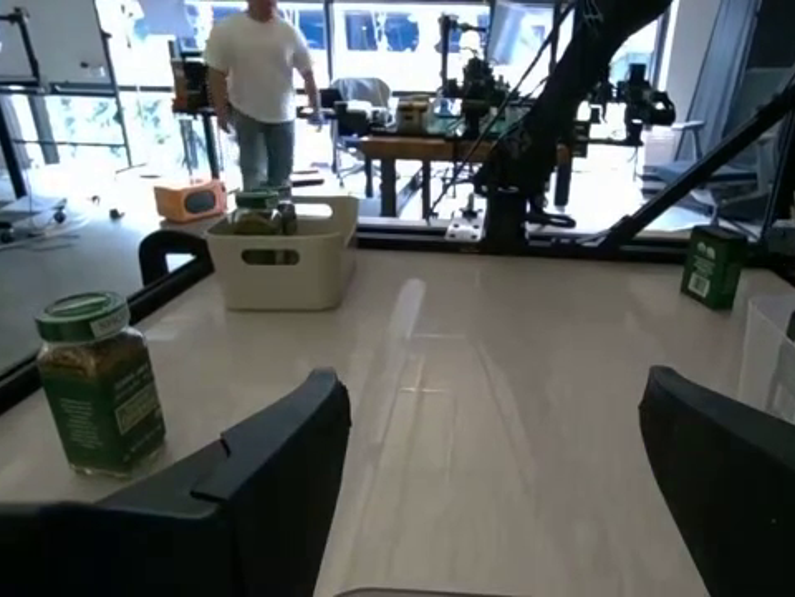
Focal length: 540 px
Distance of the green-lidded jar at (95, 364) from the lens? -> Approximately 31.0 cm.
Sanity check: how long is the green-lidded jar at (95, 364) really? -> My estimate is 11.4 cm.
